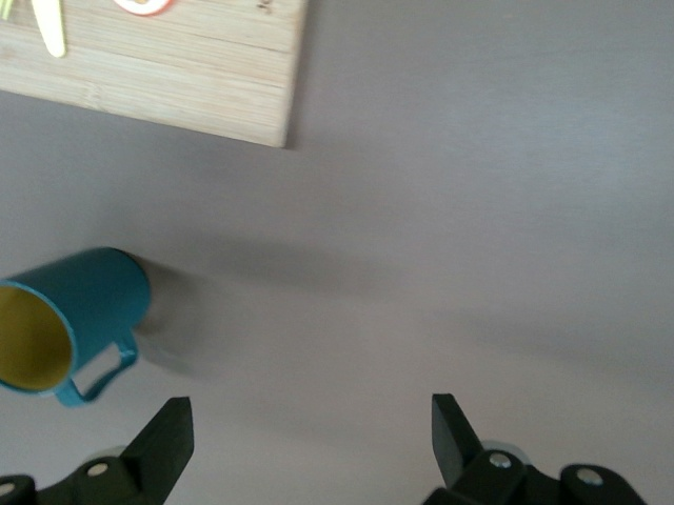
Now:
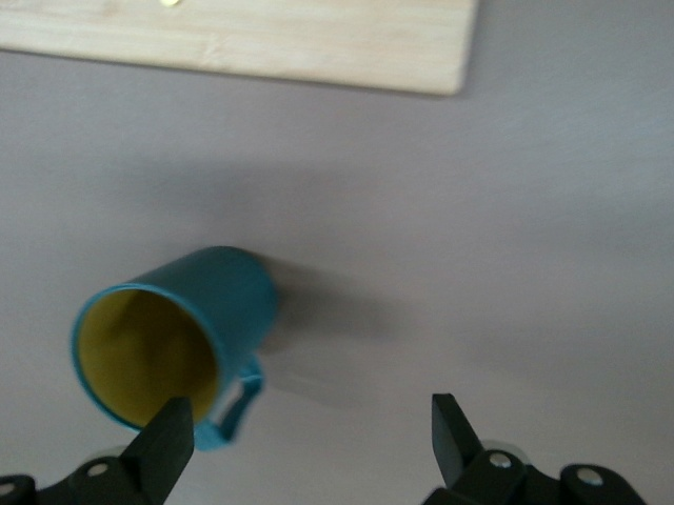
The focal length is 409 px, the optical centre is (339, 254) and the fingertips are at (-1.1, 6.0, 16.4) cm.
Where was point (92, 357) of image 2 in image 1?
out of view
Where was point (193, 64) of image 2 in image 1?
[76, 105]
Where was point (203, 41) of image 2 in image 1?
[84, 88]
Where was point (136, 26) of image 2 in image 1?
[29, 70]
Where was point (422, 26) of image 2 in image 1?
[251, 96]
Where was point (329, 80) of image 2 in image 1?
[183, 128]
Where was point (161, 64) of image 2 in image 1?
[51, 102]
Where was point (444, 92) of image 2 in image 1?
[269, 146]
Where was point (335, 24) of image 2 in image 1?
[186, 87]
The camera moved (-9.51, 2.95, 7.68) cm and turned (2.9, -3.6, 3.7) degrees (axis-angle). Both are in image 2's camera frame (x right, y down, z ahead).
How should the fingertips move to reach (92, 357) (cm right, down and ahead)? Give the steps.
In image 1: out of view, so can't triangulate
Depth by eye ≈ 20.9 cm
Right of the camera ≈ -12.8 cm
Down from the camera ≈ 5.3 cm
From the fingertips = (right, down, depth) - fingertips = (-12.8, 5.3, 20.9) - (-1.1, 6.0, 16.4) = (-11.7, -0.7, 4.5) cm
Between the fingers? no
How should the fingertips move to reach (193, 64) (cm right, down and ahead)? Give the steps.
In image 1: (76, 105)
Lens distortion: small
With the camera's turn undone = (76, 105) rotated by (-2.9, 3.6, -3.7) degrees = (107, 149)
Parallax in x = 107 - 193 = -86 px
Pixels from centre = 107 - 339 = -232 px
Depth = (focal length × move right - pixels from centre × move ahead) / parallax = (409 × (-9.51) - (-232) × 7.68) / (-86) = (-3889.59 - (-1781.76)) / (-86) = -2107.83 / (-86) = 24.5 cm
Right of the camera ≈ -8.9 cm
Down from the camera ≈ -11.5 cm
From the fingertips = (right, down, depth) - fingertips = (-8.9, -11.5, 24.5) - (-1.1, 6.0, 16.4) = (-7.8, -17.5, 8.1) cm
Between the fingers? no
